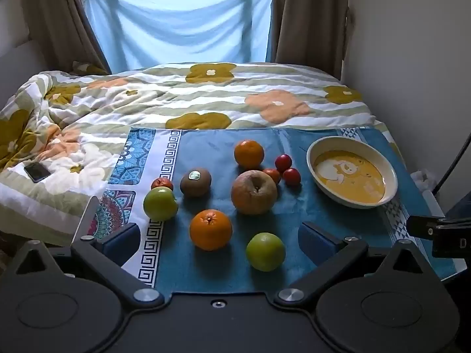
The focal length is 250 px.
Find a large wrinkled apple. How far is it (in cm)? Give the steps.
Position in the image: (253, 192)
Opposite edges: (230, 192), (277, 192)
Size in pixels = 277 − 230 = 47 px
Real size ≈ 7.2 cm
Distance = focal length × real size ÷ size in pixels = 250 × 7.2 ÷ 47 = 38.3 cm
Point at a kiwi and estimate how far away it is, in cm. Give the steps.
Position in the image: (195, 182)
Opposite edges: (181, 190), (211, 177)
Size in pixels = √((211 − 181)² + (190 − 177)²) = 33 px
Real size ≈ 5.6 cm
Distance = focal length × real size ÷ size in pixels = 250 × 5.6 ÷ 33 = 42.4 cm
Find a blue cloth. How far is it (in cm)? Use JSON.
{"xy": [289, 214], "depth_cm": 39.3}
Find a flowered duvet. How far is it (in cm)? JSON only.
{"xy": [190, 95], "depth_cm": 112.5}
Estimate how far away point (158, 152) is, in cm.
52.0
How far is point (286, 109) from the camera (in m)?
1.012
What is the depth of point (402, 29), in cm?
78.4
